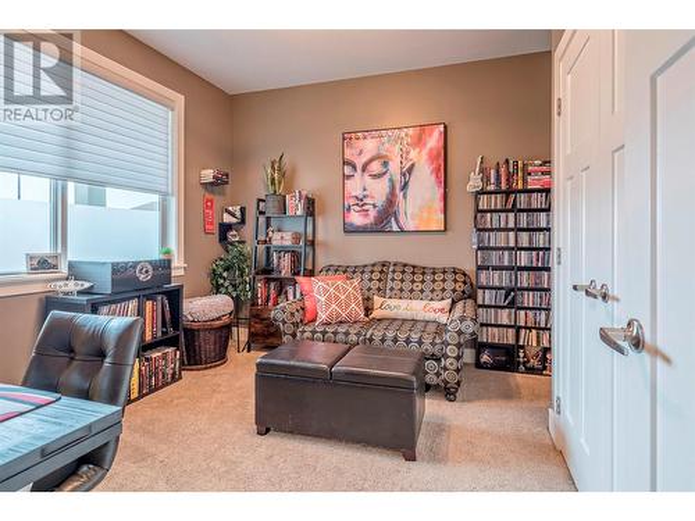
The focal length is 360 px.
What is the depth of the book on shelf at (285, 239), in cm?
383.4
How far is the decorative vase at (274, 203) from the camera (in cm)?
383.2
